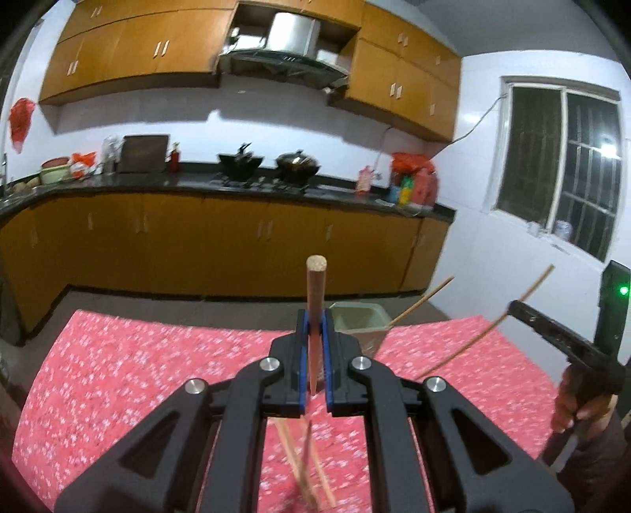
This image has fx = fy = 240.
More than 7 ft between the camera and the surface at column 155, row 153? No.
Relative to the camera, is the surface at column 456, row 127 farther off than the surface at column 117, row 214? Yes.
Tell me if the surface at column 394, row 168 is beyond 3.1 ft from the camera. Yes.
